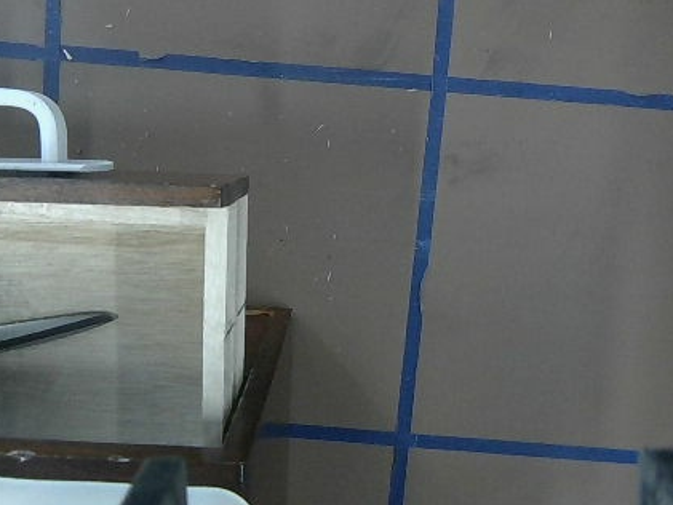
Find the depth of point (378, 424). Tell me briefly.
The estimated depth of point (378, 424) from the camera is 20.0 inches.
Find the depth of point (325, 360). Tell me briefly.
The estimated depth of point (325, 360) from the camera is 19.7 inches.
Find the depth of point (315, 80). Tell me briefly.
The estimated depth of point (315, 80) from the camera is 18.2 inches.
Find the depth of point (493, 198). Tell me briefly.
The estimated depth of point (493, 198) from the camera is 18.7 inches.
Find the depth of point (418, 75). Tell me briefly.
The estimated depth of point (418, 75) from the camera is 18.1 inches.
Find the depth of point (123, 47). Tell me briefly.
The estimated depth of point (123, 47) from the camera is 18.1 inches.
